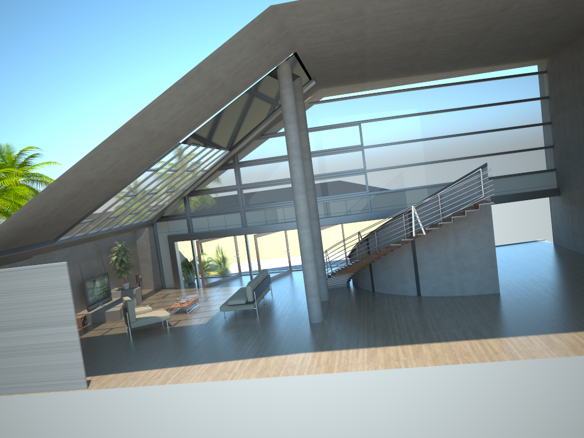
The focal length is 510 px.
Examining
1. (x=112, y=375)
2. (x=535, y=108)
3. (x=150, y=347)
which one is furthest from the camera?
(x=535, y=108)

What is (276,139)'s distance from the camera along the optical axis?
1959 cm

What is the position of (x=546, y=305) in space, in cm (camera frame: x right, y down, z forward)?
(625, 213, 1244)

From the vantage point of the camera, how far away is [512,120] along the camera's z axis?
19237mm

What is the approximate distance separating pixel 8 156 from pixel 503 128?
2209cm

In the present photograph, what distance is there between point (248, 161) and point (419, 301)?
8970mm

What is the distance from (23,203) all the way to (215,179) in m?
9.72

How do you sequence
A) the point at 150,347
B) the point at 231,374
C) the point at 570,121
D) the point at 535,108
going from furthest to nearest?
the point at 535,108
the point at 570,121
the point at 150,347
the point at 231,374

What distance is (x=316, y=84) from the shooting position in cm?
1800

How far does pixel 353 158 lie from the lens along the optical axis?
19.3m

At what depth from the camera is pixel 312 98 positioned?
19.7 m

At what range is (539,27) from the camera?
13.8 m

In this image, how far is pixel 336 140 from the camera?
19286 mm

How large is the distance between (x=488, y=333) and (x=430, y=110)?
10.5m

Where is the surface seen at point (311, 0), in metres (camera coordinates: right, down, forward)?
(0.37, -4.09, 9.48)

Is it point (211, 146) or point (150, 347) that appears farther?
point (211, 146)

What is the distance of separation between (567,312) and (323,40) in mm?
8610

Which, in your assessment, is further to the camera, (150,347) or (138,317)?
(138,317)

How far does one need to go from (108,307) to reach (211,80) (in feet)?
32.6

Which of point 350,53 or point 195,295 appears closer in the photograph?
point 350,53

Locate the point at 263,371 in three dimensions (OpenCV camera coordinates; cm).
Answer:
(-58, 316, 1048)

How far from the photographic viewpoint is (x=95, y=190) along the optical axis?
1274 cm

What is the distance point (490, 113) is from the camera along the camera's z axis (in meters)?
19.2
